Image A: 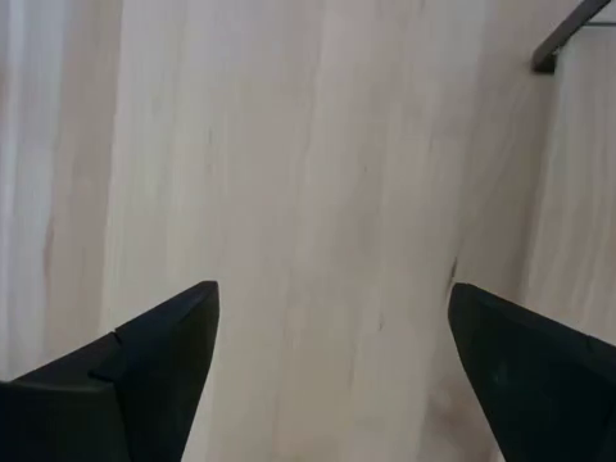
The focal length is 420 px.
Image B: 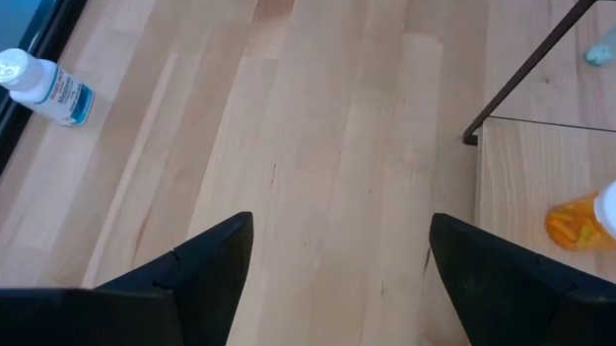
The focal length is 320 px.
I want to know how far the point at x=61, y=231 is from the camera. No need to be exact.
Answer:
About 0.34 metres
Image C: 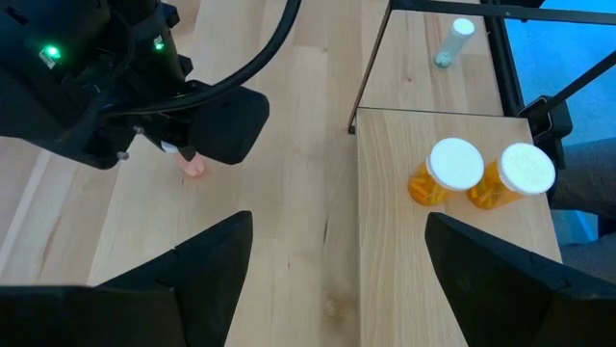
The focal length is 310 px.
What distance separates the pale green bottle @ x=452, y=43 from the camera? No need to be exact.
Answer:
About 0.39 metres
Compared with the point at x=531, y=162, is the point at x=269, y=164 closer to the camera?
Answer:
No
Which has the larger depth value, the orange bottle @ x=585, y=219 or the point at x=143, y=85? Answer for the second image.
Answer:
The point at x=143, y=85
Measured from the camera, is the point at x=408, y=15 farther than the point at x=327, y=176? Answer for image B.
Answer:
Yes
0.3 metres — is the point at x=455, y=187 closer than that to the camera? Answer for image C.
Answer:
Yes
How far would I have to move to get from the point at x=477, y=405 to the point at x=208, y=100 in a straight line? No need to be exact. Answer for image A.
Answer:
About 0.26 metres
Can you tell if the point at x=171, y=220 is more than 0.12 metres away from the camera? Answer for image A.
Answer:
Yes
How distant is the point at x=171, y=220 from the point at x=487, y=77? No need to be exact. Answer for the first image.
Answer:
About 0.22 metres
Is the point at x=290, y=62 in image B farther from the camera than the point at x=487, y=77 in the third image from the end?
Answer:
Yes
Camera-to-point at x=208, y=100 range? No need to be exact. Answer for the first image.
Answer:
About 0.27 metres
